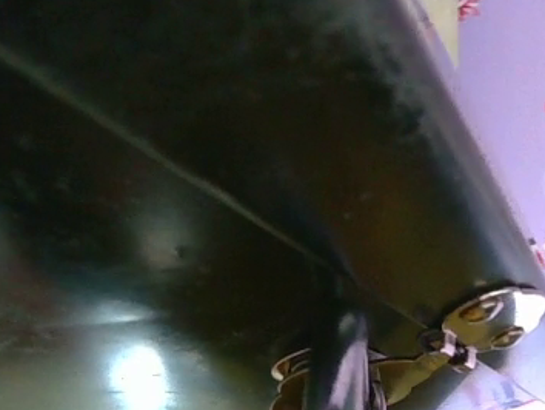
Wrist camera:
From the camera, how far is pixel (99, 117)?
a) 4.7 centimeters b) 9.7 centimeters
a
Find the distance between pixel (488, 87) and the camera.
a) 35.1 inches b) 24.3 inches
b
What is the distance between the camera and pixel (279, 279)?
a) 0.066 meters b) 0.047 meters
a
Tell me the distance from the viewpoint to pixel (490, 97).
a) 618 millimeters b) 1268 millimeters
a
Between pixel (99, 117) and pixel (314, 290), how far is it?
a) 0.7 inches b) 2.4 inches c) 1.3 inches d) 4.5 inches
c
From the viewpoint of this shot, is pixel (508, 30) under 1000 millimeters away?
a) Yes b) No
a
